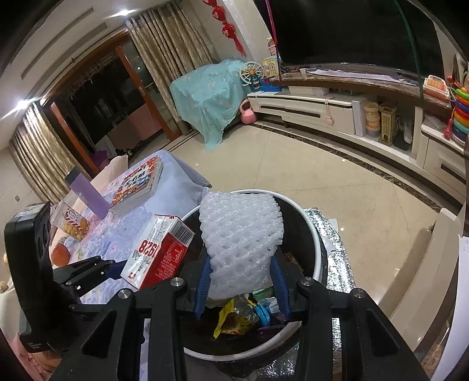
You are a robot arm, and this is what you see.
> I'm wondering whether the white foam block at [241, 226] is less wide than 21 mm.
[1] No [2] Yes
[1] No
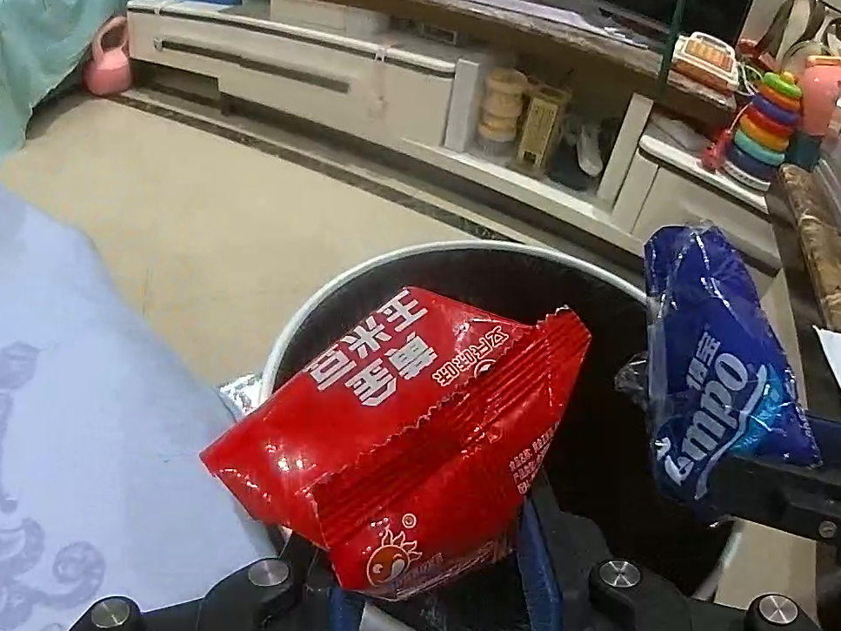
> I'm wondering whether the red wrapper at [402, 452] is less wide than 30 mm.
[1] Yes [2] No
[2] No
